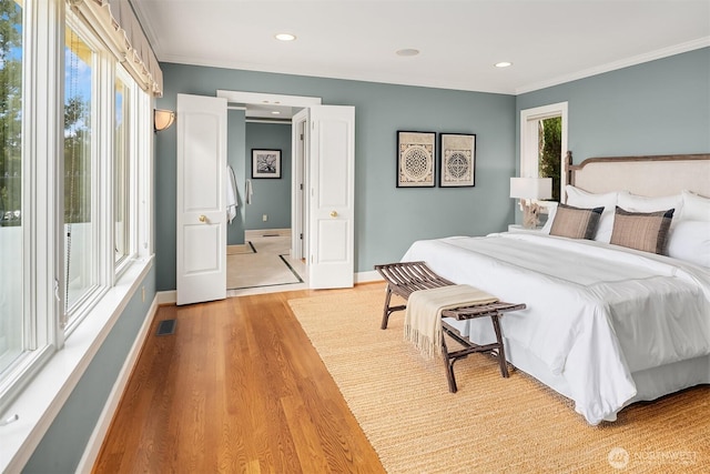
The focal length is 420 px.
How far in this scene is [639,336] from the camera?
7.39 ft

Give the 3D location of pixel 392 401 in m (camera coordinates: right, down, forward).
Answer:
(0.21, 0.95, 2.45)

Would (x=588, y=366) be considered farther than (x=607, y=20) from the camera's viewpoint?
No

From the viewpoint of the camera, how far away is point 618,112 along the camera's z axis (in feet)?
14.6

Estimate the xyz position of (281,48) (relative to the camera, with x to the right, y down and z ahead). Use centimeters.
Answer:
(-69, -178, 399)

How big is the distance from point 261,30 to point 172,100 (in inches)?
54.4

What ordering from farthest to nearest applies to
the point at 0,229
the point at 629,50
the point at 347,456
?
the point at 629,50
the point at 347,456
the point at 0,229

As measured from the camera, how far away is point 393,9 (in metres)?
3.09

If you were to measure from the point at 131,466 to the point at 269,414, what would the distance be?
0.68 m

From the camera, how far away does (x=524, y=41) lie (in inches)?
149

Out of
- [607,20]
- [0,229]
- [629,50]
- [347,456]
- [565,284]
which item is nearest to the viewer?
[0,229]

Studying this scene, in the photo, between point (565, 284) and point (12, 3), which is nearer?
point (12, 3)

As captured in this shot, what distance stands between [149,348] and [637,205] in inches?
169

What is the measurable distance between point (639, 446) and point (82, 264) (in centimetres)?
302

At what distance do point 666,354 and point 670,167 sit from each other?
235 cm

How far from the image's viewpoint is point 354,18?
3250mm

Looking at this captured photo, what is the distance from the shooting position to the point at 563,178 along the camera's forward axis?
5.10m

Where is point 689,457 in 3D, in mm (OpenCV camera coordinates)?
(1536, 1014, 1943)

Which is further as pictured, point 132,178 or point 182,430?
point 132,178

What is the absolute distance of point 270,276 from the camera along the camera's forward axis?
5578mm

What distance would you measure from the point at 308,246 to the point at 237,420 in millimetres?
2822

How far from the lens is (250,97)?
4582 mm

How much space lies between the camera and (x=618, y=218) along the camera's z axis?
3545mm
